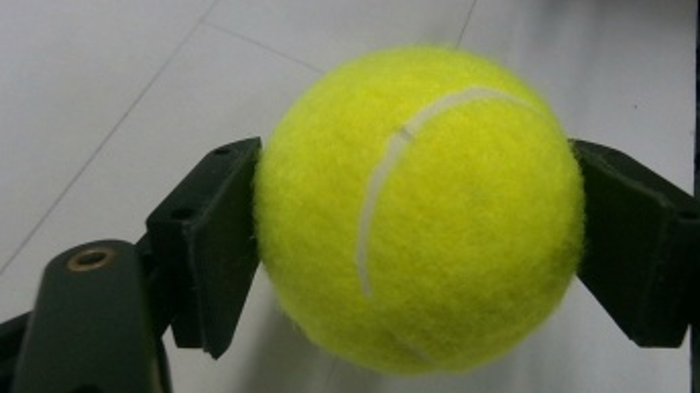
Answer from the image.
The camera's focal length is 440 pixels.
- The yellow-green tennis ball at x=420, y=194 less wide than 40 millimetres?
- No.
